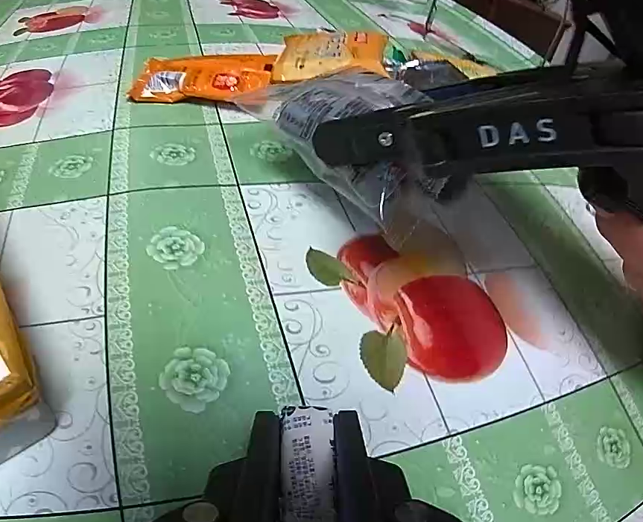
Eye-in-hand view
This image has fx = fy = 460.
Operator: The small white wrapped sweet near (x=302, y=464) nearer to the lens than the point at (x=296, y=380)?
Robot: Yes
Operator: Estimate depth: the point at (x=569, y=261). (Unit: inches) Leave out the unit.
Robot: 9.1
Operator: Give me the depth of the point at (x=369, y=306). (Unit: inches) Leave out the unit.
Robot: 6.9
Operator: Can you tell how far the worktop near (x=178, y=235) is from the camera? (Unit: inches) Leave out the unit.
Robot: 7.1
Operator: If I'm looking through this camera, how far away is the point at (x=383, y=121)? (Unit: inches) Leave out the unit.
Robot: 5.9
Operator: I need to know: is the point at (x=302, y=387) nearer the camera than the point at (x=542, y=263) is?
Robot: Yes
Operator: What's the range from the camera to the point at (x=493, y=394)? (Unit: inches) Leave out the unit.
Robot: 6.3
